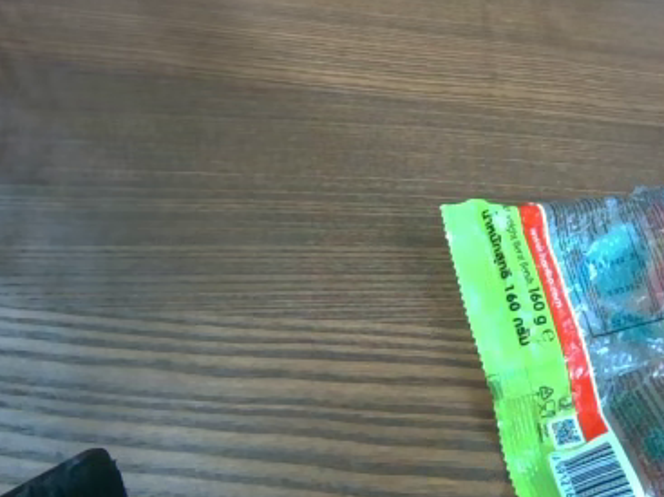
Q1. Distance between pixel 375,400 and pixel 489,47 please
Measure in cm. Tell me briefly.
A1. The distance is about 20.2 cm.

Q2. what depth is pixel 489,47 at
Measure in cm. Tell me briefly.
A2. It's about 30.7 cm away.

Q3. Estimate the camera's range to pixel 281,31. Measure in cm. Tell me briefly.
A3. The depth is 30.7 cm.

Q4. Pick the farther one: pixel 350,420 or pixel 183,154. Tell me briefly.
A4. Pixel 183,154, I'd say.

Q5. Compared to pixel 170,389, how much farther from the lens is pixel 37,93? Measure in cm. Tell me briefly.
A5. Something like 7.0 cm.

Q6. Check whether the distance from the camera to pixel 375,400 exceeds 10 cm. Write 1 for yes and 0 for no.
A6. 1

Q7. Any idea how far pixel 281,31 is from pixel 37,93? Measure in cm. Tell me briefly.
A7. The distance is about 11.3 cm.

